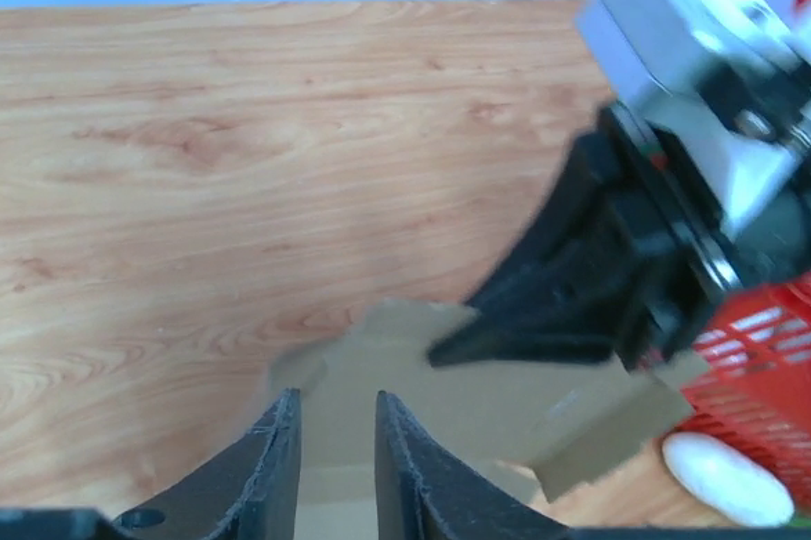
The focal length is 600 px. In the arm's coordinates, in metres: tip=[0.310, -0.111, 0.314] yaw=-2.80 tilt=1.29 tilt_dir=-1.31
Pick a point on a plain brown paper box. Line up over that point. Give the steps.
Plain brown paper box: pixel (553, 417)
Going straight down, the gripper lands at: (217, 515)
Error right in the picture ≈ 0.189 m
Error up in the picture ≈ 0.054 m
Picture right, in the arm's axes = (cos(yaw), sin(yaw)) = (cos(-2.80), sin(-2.80)) = (-0.942, -0.335)
Picture up, in the arm's axes = (-sin(yaw), cos(yaw)) = (0.335, -0.942)
Move = error right × picture right + error up × picture up = 0.189 × (-0.942, -0.335) + 0.054 × (0.335, -0.942) = (-0.160, -0.114) m
Goal = tip + move = (0.310, -0.111) + (-0.160, -0.114) = (0.150, -0.225) m
Length of the move = √((-0.160)² + (-0.114)²) = 0.196 m
Lined up before the move (within 0.02 m)? 0.196 ≥ 0.02, so no
